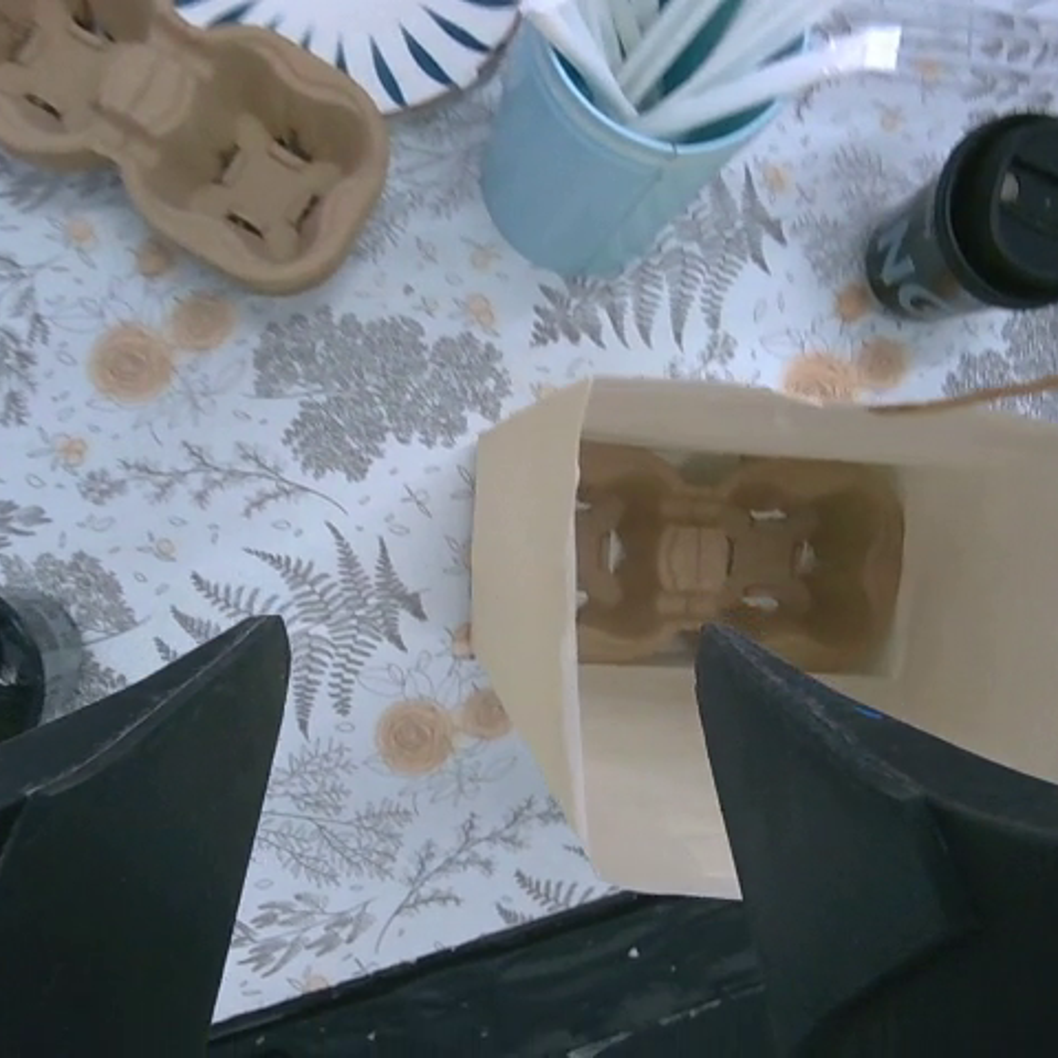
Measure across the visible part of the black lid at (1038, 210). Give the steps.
Actual span ≈ 8.0 cm
Endpoints: (1038, 115), (1038, 298)
Span in the image = 298 - 115 = 183 px
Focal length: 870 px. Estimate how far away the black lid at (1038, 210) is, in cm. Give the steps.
Depth = focal length · actual span / span in the image = 870 · 8.0 / 183 = 38.0 cm
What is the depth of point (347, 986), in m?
0.45
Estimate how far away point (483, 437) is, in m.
0.43
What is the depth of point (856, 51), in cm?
29.0
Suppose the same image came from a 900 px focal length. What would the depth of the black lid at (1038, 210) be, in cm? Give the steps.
Depth = focal length · actual span / span in the image = 900 · 8.0 / 183 = 39.3 cm
